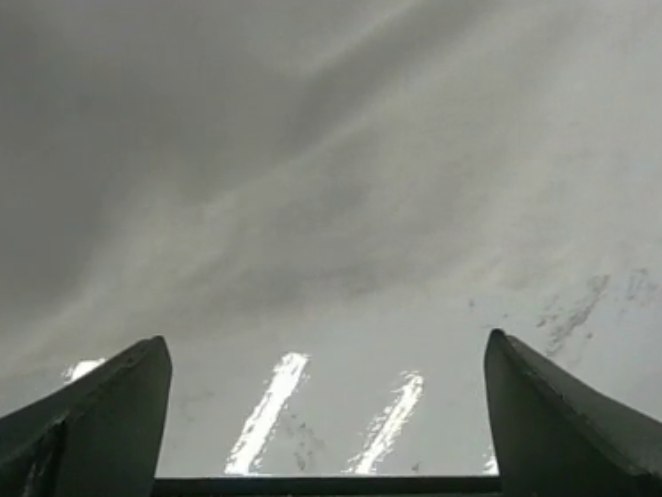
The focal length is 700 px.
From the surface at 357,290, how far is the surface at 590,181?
7.9 cm
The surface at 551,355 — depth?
25.4 cm
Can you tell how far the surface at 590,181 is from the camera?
21.1 cm
